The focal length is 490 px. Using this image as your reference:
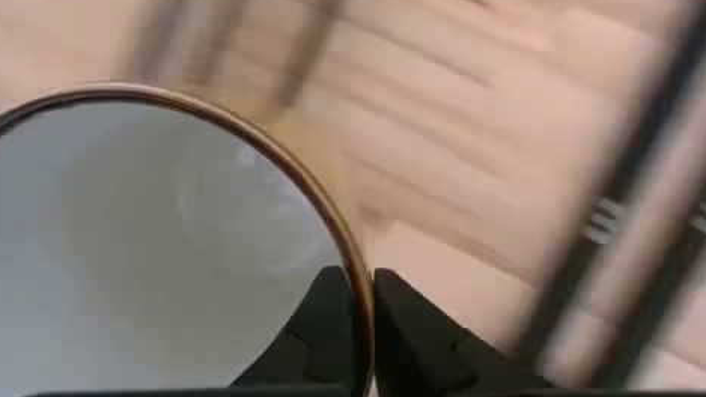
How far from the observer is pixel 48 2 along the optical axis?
404mm

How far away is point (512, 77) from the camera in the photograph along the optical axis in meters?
0.353

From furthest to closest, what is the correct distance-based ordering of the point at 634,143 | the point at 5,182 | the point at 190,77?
the point at 190,77 > the point at 634,143 > the point at 5,182

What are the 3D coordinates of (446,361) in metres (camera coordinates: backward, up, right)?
(-0.066, -0.022, 0.012)

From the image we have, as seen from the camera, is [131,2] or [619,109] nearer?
[619,109]

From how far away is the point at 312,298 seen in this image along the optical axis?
0.088m

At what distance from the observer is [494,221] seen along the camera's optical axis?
1.172ft

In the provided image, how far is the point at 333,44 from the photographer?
1.214 feet

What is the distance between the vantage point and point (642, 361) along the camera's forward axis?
1.128ft

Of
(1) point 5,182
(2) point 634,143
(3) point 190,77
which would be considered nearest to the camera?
(1) point 5,182

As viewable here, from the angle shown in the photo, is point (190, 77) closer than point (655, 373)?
No

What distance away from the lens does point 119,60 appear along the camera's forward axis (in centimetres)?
39.5

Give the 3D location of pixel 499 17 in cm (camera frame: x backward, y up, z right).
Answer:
(-35.3, 12.9, 10.3)

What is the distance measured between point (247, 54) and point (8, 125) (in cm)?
29.4

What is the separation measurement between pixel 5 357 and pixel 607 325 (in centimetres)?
35.4

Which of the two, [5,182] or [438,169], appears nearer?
[5,182]

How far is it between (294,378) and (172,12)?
39.6 centimetres

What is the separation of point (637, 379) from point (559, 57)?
230 mm

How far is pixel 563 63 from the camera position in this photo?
34.9cm

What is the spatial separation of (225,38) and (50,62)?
163mm

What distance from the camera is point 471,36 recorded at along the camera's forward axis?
0.356 m

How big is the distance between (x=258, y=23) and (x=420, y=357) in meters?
0.358

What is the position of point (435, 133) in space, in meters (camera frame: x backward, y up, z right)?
(-0.361, 0.048, 0.060)
